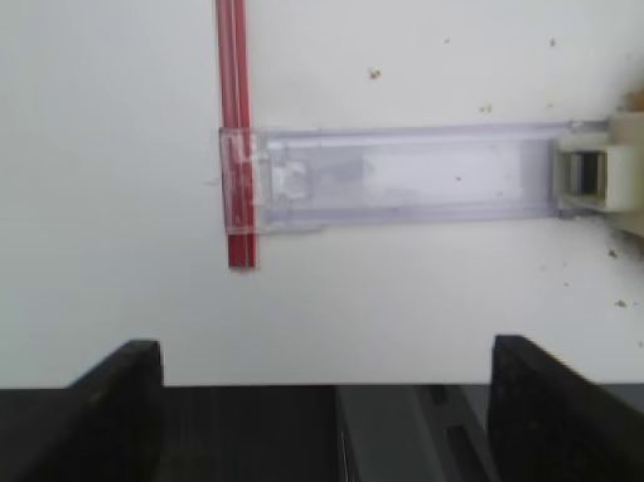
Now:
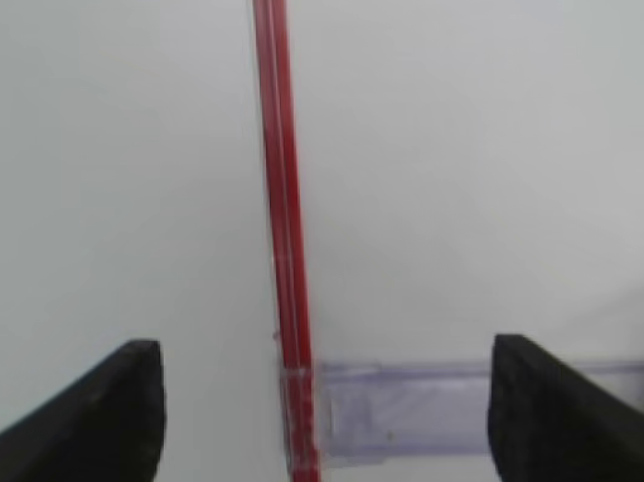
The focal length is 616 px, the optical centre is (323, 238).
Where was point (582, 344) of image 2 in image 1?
out of view
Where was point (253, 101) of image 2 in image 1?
out of view
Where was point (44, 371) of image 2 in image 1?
out of view
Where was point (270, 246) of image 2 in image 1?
out of view
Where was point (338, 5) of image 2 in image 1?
out of view
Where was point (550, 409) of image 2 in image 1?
on the gripper
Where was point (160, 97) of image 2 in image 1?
out of view
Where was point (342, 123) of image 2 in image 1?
out of view
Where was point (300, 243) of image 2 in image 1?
out of view
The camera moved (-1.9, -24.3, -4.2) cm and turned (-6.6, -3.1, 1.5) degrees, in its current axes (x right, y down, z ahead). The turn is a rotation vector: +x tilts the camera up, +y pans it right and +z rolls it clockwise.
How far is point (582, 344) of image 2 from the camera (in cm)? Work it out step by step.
Same point in image 1: out of view, so can't triangulate
Depth by eye ~ 22.0 cm
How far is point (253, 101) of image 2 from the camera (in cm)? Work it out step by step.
Same point in image 1: out of view, so can't triangulate
Depth by eye ~ 20.4 cm
